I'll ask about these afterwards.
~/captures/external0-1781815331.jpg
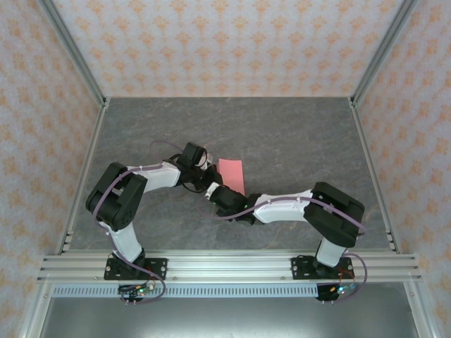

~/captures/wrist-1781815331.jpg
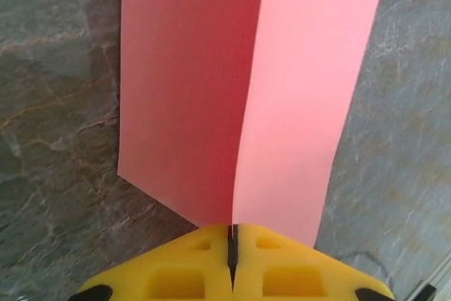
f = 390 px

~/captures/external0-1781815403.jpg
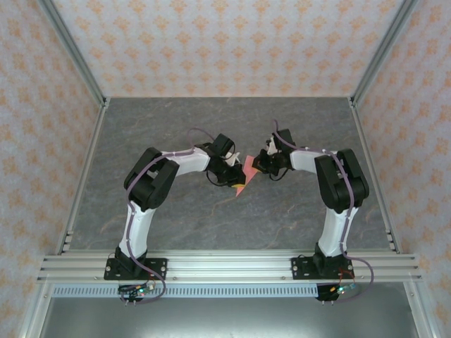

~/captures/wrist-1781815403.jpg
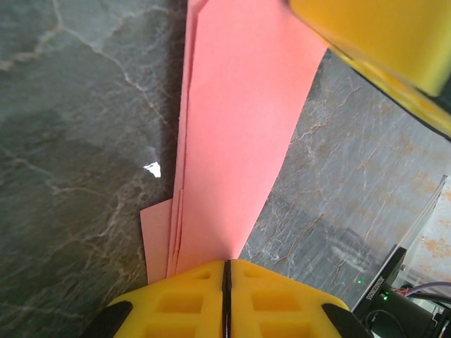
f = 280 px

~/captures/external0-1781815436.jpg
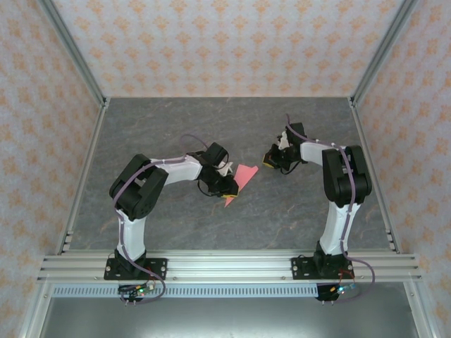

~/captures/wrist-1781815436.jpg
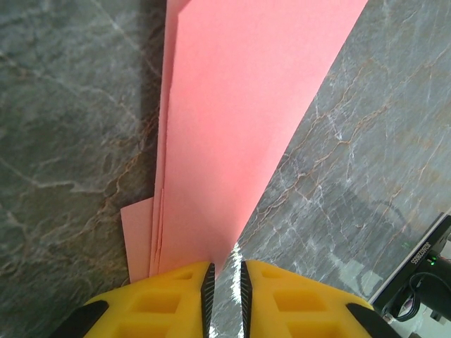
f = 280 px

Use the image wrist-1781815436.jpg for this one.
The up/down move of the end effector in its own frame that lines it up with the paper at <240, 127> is 5.0 centimetres up.
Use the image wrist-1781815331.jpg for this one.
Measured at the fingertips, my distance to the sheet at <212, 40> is 5.0 centimetres.
